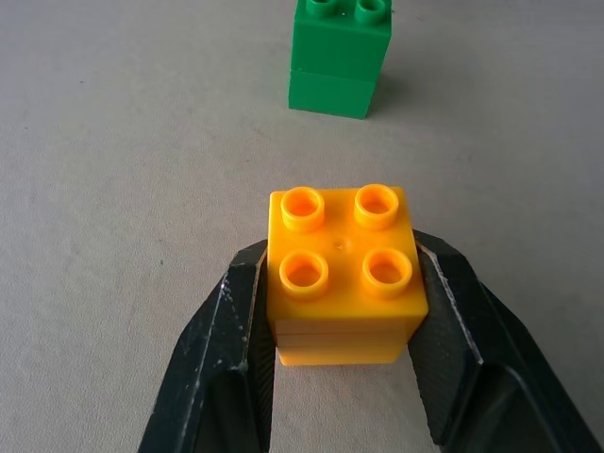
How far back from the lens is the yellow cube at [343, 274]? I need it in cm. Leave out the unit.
7.8

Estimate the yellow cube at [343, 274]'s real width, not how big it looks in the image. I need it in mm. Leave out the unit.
31

